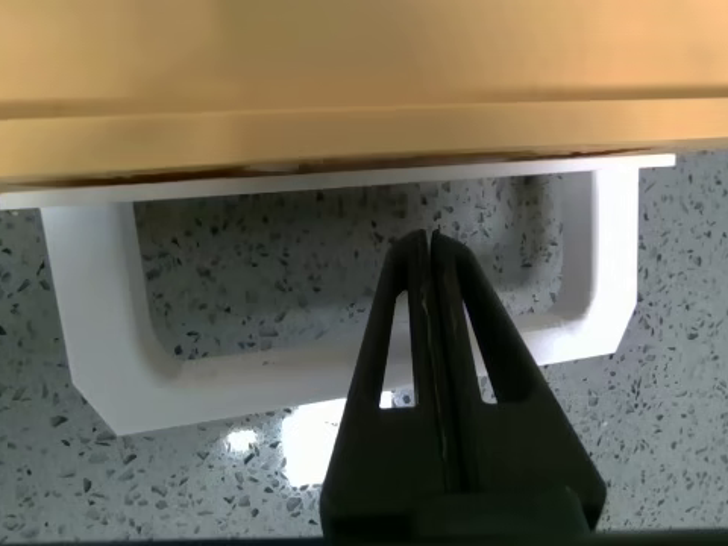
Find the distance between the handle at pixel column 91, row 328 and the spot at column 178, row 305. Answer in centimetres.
4.4
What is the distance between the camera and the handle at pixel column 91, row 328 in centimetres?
10.8
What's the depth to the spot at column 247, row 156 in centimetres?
7.6
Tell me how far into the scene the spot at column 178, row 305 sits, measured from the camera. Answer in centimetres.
15.2
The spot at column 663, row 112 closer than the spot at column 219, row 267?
yes
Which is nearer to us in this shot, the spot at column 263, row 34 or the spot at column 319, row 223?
spot at column 263, row 34
